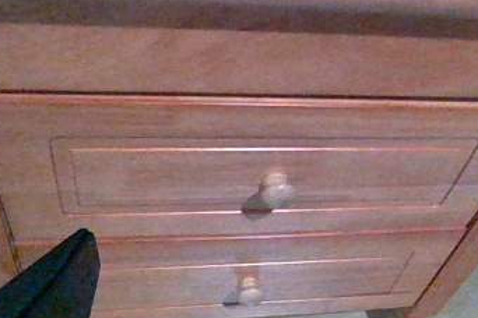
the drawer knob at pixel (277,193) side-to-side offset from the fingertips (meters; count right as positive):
-0.003
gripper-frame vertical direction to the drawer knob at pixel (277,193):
down
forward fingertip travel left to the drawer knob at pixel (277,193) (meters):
0.229
